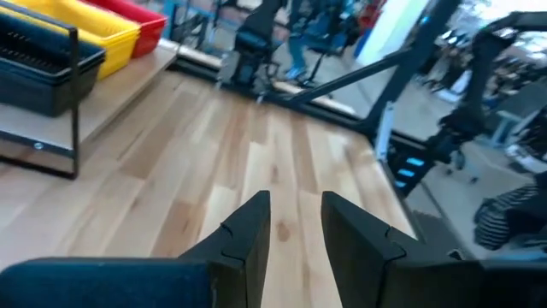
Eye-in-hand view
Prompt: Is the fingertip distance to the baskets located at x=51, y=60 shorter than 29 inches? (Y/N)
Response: Y

